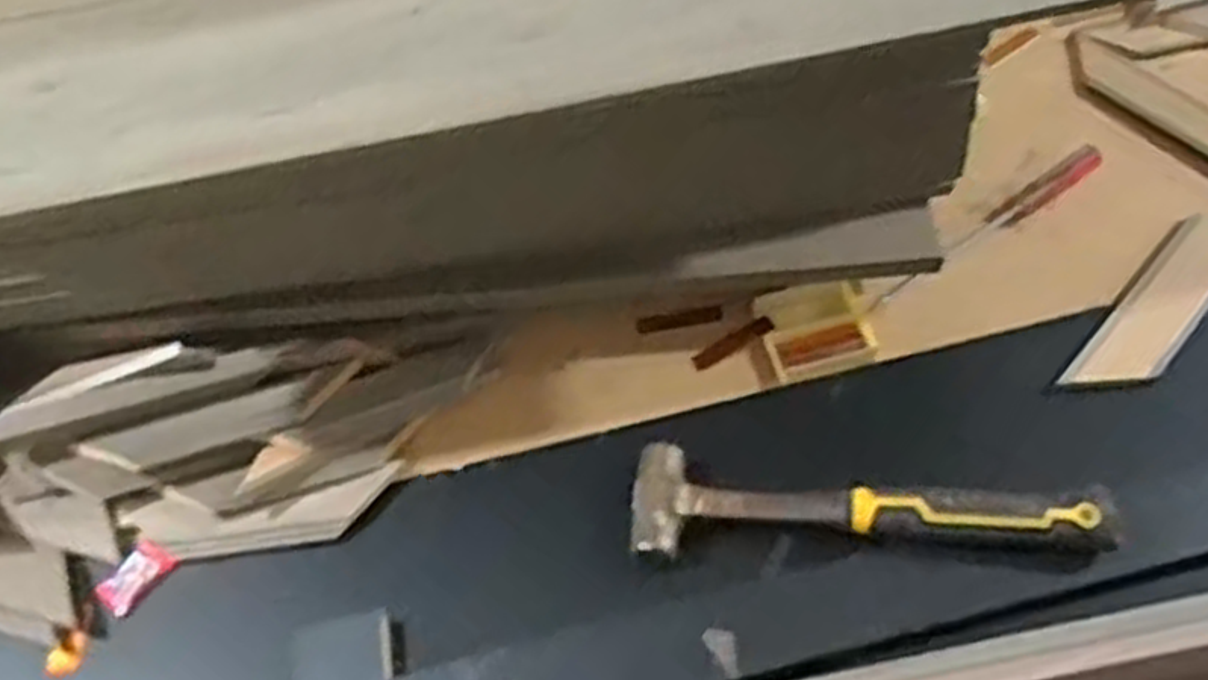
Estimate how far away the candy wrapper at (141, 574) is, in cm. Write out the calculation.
Edge pixels: (163, 548), (103, 610)
Actual size ≈ 5.5 cm
Size in the image = √((163 − 103)² + (610 − 548)²) = 86 px
Focal length ≈ 1060 px
Depth = focal length × actual size / size in the image = 1060 × 5.5 / 86 = 67.8 cm
